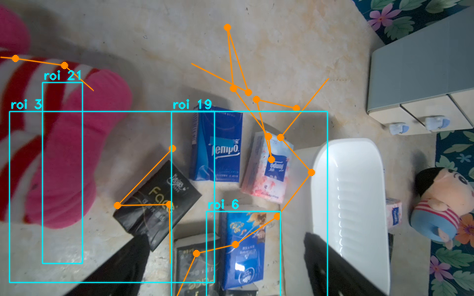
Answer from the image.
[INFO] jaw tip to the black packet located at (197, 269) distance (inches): 4
